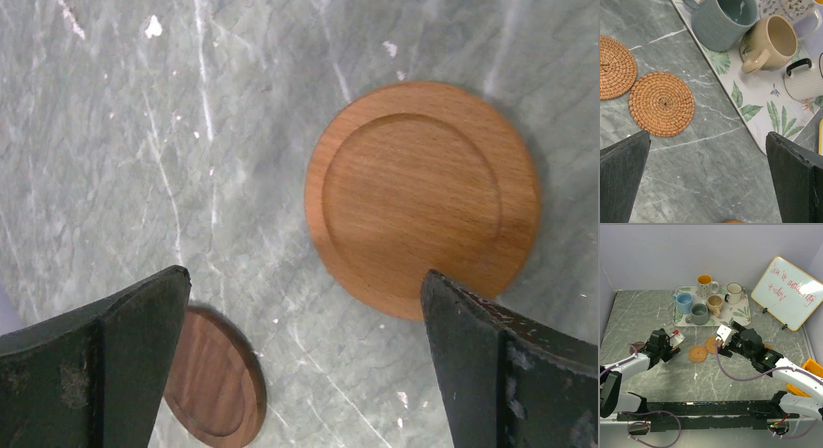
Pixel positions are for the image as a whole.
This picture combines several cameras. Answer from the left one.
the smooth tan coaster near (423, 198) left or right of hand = right
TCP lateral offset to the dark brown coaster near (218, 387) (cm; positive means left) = 5.2
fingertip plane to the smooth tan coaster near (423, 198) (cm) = 2.1
